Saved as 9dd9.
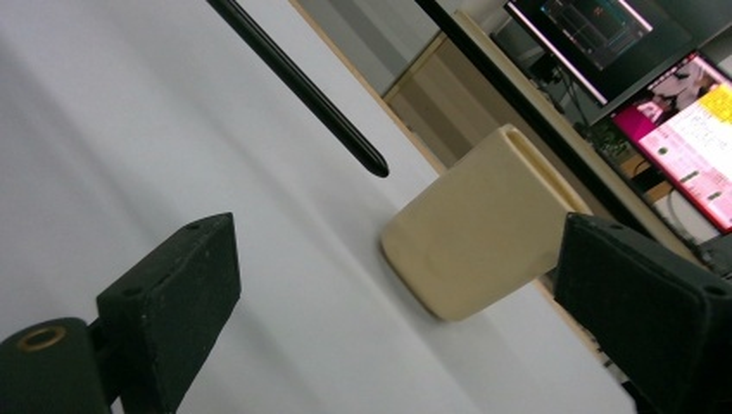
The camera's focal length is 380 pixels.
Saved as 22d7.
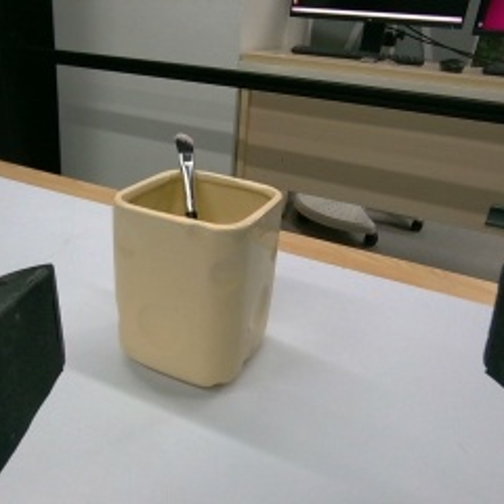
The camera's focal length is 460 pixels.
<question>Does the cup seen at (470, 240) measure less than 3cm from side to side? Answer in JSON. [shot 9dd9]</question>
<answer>{"answer": false}</answer>
